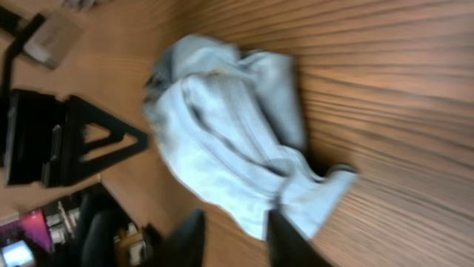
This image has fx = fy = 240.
1. Along the gripper's forward direction, how far do the fingertips have left to the shirt @ (x=237, y=141), in inches?
4.1 inches
